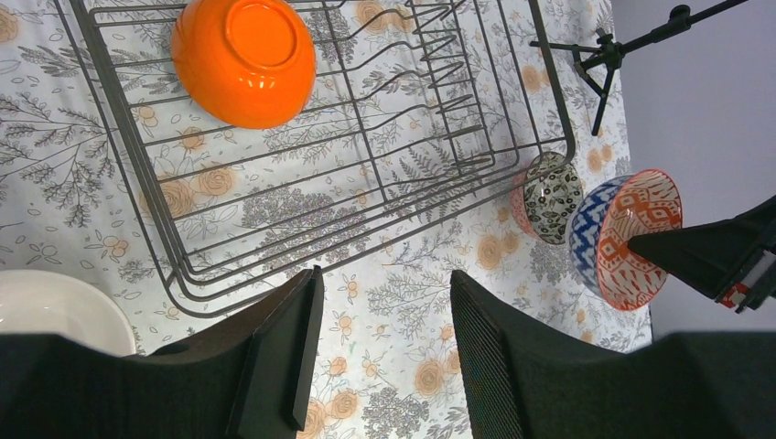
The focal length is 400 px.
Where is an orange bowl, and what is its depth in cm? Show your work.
Pixel: (243, 52)
Opposite edges: (174, 64), (314, 64)
Apparent size = 314 - 174 = 140 px
Real size ≈ 10.7 cm
Distance from the camera = focal length × real size / apparent size = 400 × 10.7 / 140 = 30.6 cm
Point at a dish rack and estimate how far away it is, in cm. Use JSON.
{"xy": [418, 132], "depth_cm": 45.9}
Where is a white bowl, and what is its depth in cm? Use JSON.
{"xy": [52, 304], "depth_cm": 28.0}
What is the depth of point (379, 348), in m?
0.417
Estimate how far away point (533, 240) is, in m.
0.550
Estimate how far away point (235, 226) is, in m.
0.349
